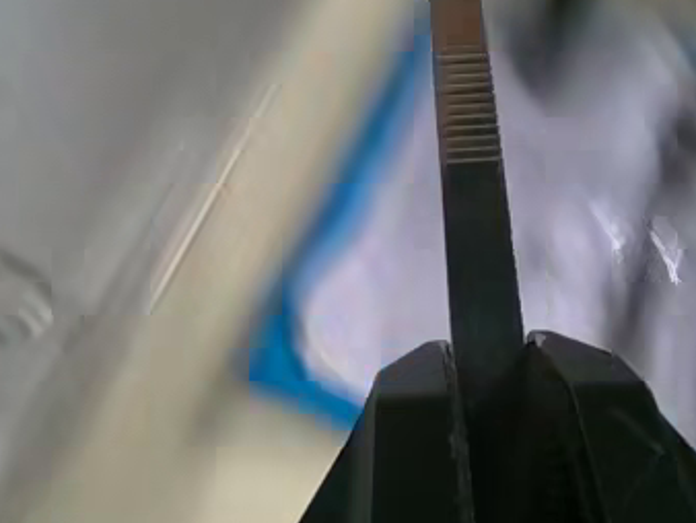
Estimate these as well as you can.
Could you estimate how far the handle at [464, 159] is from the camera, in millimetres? 111 millimetres
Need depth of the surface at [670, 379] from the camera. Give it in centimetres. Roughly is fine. 19 centimetres
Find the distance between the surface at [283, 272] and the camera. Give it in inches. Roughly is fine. 8 inches
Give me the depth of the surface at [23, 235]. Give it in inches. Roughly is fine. 9 inches
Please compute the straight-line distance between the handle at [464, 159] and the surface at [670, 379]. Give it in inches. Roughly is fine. 4 inches
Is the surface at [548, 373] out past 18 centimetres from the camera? Nope
